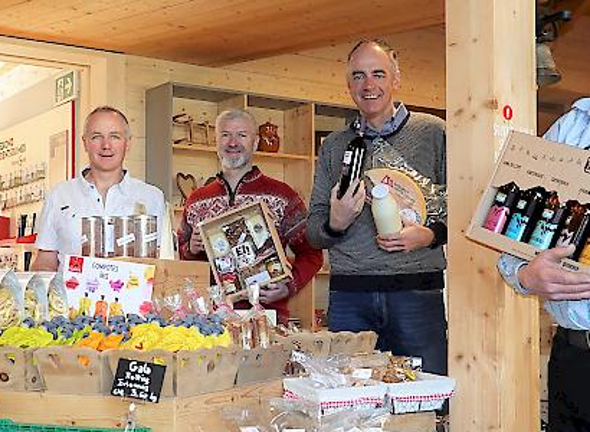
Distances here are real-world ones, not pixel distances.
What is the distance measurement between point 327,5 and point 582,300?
4.13 metres

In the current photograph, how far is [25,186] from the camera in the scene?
27.8 feet

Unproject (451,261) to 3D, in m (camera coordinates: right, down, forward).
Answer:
(0.43, 0.13, 2.76)

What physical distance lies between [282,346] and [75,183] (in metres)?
1.29

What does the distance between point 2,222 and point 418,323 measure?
619 cm

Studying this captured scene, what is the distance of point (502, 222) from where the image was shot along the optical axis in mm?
2207

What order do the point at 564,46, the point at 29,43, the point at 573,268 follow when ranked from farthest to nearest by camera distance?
the point at 564,46, the point at 29,43, the point at 573,268

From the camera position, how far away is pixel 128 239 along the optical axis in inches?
118

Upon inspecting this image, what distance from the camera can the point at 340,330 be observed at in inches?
132

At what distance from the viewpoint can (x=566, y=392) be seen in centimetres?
204

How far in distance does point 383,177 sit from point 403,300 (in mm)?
427

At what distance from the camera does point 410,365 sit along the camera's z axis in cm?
279

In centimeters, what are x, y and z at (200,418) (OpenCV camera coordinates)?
(-22, 47, 234)

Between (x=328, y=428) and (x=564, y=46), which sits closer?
(x=328, y=428)

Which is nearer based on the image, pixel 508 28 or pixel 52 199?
pixel 508 28

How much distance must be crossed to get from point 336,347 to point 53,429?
87 cm

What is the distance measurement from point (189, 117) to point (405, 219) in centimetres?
426

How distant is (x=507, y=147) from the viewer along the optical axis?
225 cm

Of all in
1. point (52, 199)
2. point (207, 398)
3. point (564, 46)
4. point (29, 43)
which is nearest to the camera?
point (207, 398)

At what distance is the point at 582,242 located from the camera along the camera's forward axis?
2.03 meters

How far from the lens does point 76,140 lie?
7143 millimetres

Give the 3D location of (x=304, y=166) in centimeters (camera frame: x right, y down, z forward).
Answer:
(7, -37, 751)

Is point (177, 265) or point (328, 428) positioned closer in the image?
point (328, 428)
